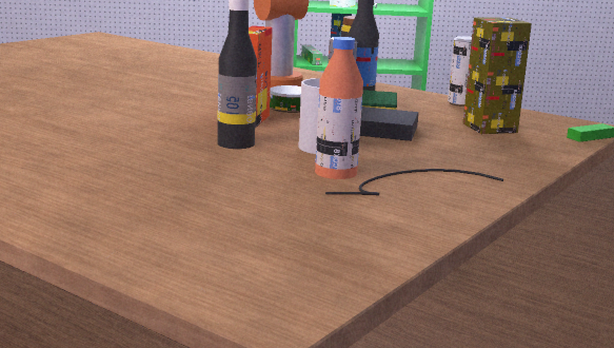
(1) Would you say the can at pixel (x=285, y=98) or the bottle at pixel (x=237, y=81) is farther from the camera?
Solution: the can
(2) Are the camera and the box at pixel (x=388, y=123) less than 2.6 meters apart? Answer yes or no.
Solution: yes
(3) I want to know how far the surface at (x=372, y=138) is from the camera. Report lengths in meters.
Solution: 1.37 meters
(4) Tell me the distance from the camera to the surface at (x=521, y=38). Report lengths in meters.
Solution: 1.40 meters
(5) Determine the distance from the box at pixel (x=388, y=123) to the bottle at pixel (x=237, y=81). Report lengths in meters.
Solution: 0.28 meters
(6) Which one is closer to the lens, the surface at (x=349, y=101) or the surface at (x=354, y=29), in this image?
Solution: the surface at (x=349, y=101)
